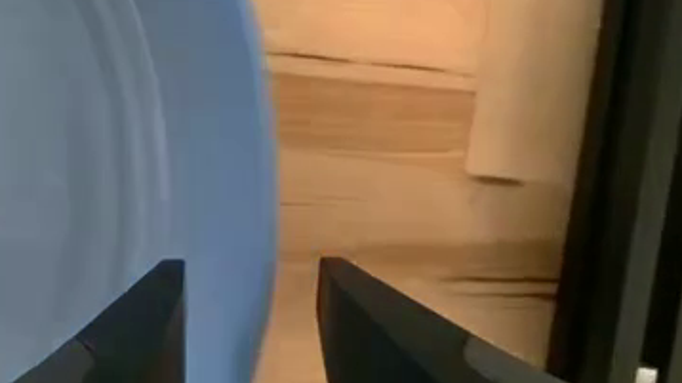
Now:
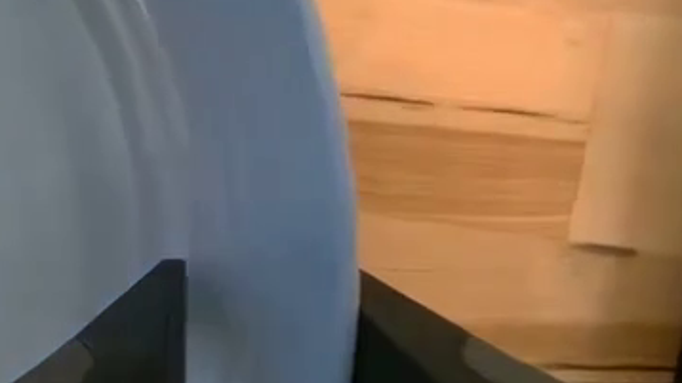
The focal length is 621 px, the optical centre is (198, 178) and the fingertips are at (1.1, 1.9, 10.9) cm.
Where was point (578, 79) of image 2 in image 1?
[467, 41]
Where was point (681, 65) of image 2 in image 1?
[548, 31]
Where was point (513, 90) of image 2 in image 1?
[416, 50]
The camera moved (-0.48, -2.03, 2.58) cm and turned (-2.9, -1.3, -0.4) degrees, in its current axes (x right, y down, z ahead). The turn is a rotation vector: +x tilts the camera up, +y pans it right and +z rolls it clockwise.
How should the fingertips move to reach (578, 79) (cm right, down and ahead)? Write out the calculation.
Match in image 1: (467, 41)
Lens distortion: small
Without the rotation = (467, 41) rotated by (2.9, 1.3, 0.4) degrees = (489, 8)
Shift in x = 489 - 578 = -89 px
Pixels from centre = 489 - 198 = 291 px
Depth = (focal length * move right - pixels from centre * move ahead) / shift = (621 * (-0.48) - 291 * 2.58) / (-89) = (-298.08 - 750.78) / (-89) = -1048.86 / (-89) = 11.8 cm
Right of the camera = (x - centre x) * depth / focal length = (578 - 198) * 11.8 / 621 = 7.2 cm
Down from the camera = (y - centre y) * depth / focal length = (79 - 178) * 11.8 / 621 = -1.9 cm
From the fingertips = (right, down, depth) - fingertips = (7.2, -1.9, 11.8) - (1.1, 1.9, 10.9) = (6.1, -3.8, 0.9) cm
Would the fingertips close on that exact spot? no
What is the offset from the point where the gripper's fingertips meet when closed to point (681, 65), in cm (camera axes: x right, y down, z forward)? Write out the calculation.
Match in image 1: (548, 31)
Lens distortion: small
Without the rotation = (548, 31) rotated by (2.9, 1.3, 0.4) degrees = (573, -2)
Shift in x = 573 - 681 = -108 px
Pixels from centre = 573 - 198 = 375 px
Depth = (focal length * move right - pixels from centre * move ahead) / shift = (621 * (-0.48) - 375 * 2.58) / (-108) = (-298.08 - 967.5) / (-108) = -1265.58 / (-108) = 11.7 cm
Right of the camera = (x - centre x) * depth / focal length = (681 - 198) * 11.7 / 621 = 9.1 cm
Down from the camera = (y - centre y) * depth / focal length = (65 - 178) * 11.7 / 621 = -2.1 cm
From the fingertips = (right, down, depth) - fingertips = (9.1, -2.1, 11.7) - (1.1, 1.9, 10.9) = (8.0, -4.0, 0.8) cm
Would the fingertips close on that exact spot? no
